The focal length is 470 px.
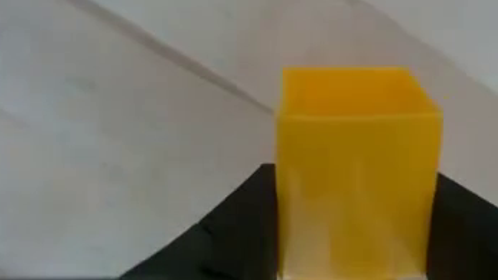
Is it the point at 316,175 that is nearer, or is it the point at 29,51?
the point at 316,175

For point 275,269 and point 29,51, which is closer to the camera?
point 275,269

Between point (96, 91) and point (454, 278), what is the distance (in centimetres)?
11.1

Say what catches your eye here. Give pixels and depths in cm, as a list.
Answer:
- small yellow plastic brick (359, 188): 8.8 cm

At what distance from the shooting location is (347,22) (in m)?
0.135

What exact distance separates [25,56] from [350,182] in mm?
105

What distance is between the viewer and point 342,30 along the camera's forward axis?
13.6cm

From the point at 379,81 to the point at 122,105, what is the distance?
0.260 ft

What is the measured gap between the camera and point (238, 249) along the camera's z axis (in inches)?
2.70

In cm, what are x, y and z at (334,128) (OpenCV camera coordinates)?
(1.6, -0.2, 8.6)

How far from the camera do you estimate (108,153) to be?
0.152 meters

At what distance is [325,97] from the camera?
0.322ft

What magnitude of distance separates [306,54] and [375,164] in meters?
0.061

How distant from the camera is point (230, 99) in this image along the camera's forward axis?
0.145 m

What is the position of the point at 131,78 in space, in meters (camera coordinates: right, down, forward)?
(-0.035, -0.019, 0.144)

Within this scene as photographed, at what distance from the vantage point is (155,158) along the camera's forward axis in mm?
153

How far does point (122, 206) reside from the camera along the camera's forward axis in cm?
15.9
